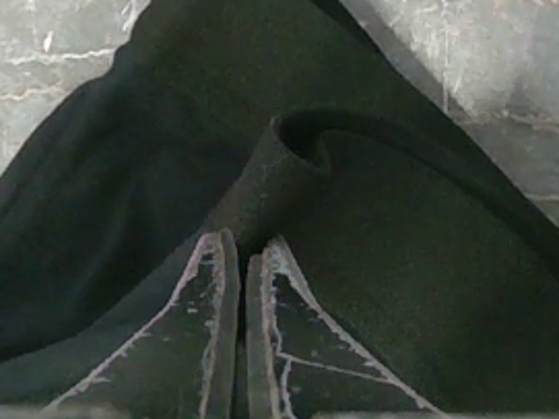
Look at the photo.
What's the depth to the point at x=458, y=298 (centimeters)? Depth: 19.5 cm.
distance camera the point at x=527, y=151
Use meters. The point at x=527, y=151 sits about 0.194 m away.
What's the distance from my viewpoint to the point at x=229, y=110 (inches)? It's roughly 8.7 in from the lens.
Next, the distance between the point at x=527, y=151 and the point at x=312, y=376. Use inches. Close to 4.8 in.
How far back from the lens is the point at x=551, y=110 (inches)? Its depth is about 7.5 in.
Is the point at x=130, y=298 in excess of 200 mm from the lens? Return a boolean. True
